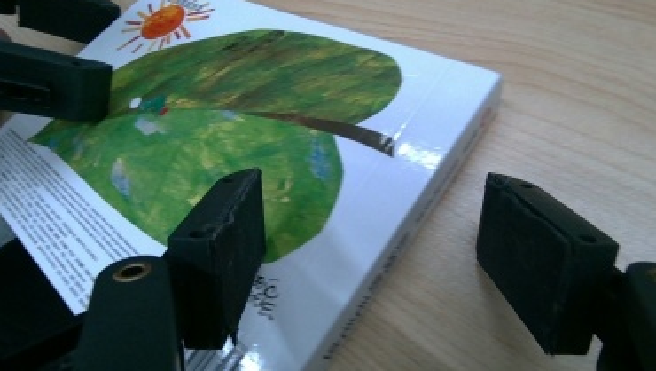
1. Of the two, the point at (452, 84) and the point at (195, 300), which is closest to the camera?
The point at (195, 300) is nearer.
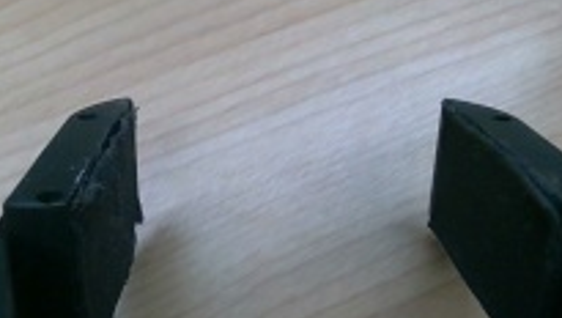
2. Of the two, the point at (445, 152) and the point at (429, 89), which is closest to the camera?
The point at (445, 152) is nearer.
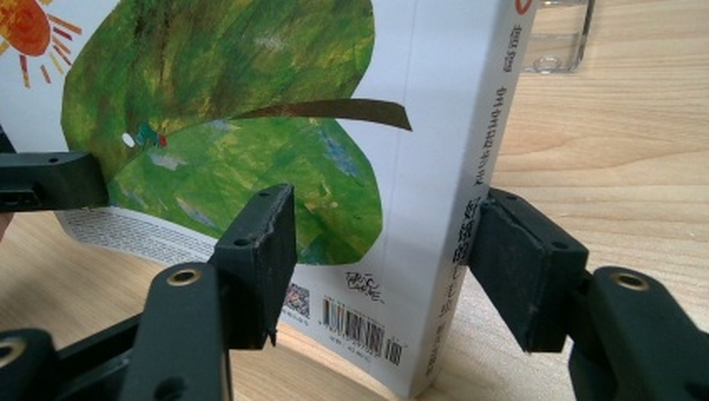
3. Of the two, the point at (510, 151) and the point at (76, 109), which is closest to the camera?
The point at (76, 109) is nearer.
